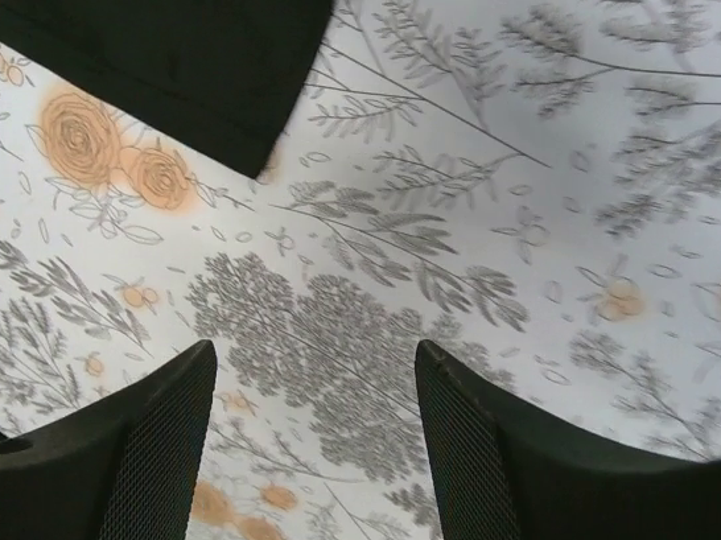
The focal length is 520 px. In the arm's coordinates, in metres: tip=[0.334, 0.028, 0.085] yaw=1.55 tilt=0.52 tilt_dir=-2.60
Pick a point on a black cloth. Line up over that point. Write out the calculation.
Black cloth: pixel (202, 49)
Going straight down, the gripper lands at: (367, 259)
Gap right in the picture ≈ -0.065 m
Gap up in the picture ≈ 0.079 m
Picture right, in the arm's axes = (cos(yaw), sin(yaw)) = (cos(1.55), sin(1.55)) = (0.021, 1.000)
Picture up, in the arm's axes = (-sin(yaw), cos(yaw)) = (-1.000, 0.021)
Move = gap right × picture right + gap up × picture up = -0.065 × (0.021, 1.000) + 0.079 × (-1.000, 0.021) = (-0.080, -0.063) m
Target = tip + move = (0.334, 0.028) + (-0.080, -0.063) = (0.254, -0.035) m
Length of the move = √((-0.080)² + (-0.063)²) = 0.102 m
Lined up before the move (within 0.02 m)? 0.102 ≥ 0.02, so no
